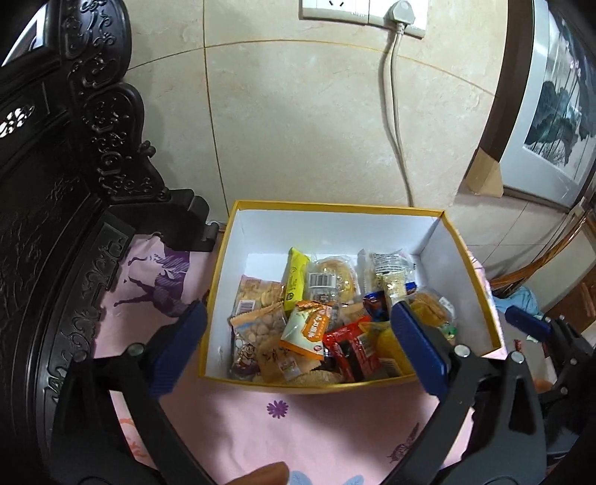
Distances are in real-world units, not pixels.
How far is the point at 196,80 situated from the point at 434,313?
1.492ft

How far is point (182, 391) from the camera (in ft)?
0.749

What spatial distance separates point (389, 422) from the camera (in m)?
0.210

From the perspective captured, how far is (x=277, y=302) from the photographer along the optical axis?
28.8cm

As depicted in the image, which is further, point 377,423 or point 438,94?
point 438,94

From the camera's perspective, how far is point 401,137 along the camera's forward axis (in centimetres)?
32.0

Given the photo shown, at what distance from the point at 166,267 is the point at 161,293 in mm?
56

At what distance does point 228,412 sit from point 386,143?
452 millimetres

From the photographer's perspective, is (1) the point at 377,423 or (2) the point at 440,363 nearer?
(2) the point at 440,363

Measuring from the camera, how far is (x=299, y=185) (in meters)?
0.394

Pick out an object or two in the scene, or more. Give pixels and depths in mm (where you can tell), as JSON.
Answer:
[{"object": "yellow-rimmed box", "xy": [335, 207], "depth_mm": 310}, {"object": "beige tiled wall", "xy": [298, 130], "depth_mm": 319}, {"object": "pink patterned cloth", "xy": [298, 428], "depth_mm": 211}, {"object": "framed painting", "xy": [551, 111]}]

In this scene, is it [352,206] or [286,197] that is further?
[286,197]

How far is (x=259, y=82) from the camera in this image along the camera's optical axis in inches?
10.25

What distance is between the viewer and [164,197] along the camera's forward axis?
30.3 centimetres

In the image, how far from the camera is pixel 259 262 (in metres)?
0.377

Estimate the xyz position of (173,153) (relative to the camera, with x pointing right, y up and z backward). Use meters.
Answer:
(-0.214, 0.145, -0.334)

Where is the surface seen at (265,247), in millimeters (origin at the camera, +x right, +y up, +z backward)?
(-53, -17, -374)

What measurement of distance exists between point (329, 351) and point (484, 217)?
0.524m
